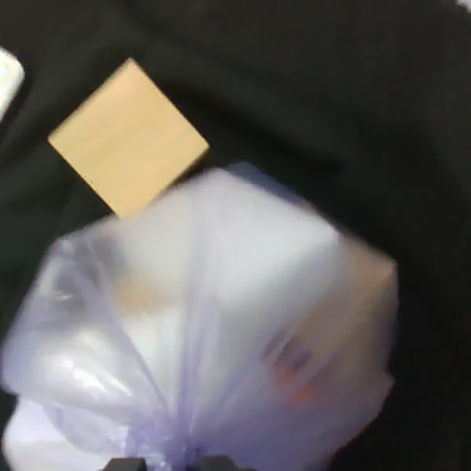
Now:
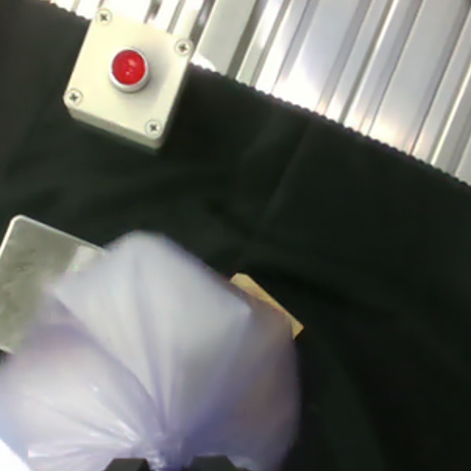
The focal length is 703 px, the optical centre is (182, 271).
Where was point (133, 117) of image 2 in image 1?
out of view
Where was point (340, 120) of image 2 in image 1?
out of view
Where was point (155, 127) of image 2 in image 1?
out of view
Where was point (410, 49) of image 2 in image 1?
out of view
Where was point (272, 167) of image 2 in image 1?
out of view
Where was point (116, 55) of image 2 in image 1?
out of view
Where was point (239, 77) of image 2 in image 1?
out of view
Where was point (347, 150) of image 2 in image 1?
out of view
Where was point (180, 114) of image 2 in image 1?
out of view
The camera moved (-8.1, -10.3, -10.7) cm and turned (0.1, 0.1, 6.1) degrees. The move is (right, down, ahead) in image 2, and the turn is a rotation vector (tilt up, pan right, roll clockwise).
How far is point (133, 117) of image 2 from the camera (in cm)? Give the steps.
In image 1: out of view, so can't triangulate
Depth by eye ≈ 49.6 cm
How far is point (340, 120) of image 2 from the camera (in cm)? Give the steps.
In image 1: out of view, so can't triangulate
Depth by eye ≈ 58.3 cm
